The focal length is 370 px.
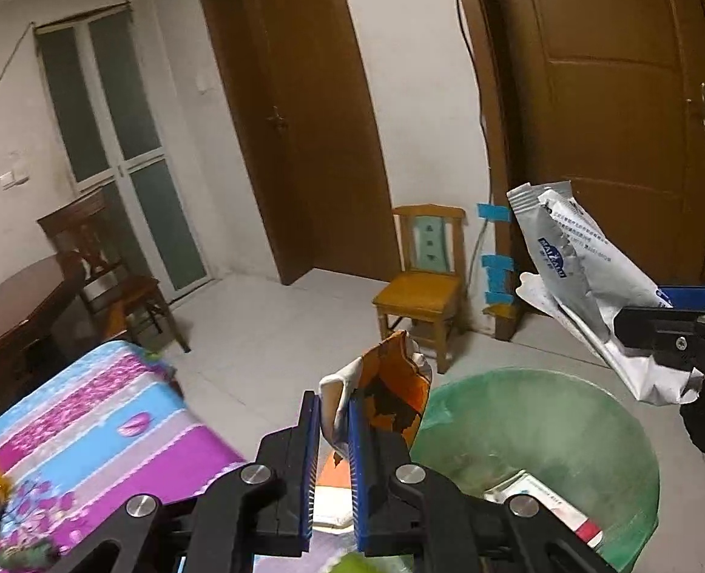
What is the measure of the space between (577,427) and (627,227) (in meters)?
1.15

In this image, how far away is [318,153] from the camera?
5.957ft

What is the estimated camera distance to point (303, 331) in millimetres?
1743

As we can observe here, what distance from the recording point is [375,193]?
1.73 m

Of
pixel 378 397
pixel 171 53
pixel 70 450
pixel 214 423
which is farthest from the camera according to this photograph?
pixel 171 53

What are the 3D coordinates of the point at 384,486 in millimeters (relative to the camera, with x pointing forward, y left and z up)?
(77, -8, -46)

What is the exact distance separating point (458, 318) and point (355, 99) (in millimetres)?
1041

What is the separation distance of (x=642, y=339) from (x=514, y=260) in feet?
4.00

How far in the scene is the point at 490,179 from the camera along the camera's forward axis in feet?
3.71

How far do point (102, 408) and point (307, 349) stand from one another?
1.25m

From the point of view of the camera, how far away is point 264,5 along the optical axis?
1.49 m

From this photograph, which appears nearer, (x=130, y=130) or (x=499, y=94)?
(x=499, y=94)

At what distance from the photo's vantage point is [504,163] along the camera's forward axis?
107.2 cm

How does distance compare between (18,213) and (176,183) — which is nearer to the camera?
(18,213)

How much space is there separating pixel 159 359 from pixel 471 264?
3.611 feet

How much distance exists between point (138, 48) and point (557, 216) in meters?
2.61

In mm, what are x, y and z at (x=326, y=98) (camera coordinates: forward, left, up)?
(1600, 112, 891)

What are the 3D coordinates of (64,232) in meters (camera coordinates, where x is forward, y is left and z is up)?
(1.556, 1.547, 0.315)

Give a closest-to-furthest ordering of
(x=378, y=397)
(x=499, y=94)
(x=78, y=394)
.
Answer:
(x=378, y=397), (x=78, y=394), (x=499, y=94)

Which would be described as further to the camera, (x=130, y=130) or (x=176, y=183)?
(x=176, y=183)

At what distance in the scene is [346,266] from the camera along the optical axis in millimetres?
2124

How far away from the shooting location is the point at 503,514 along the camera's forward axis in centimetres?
6.2

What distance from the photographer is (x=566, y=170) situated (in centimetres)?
113.1
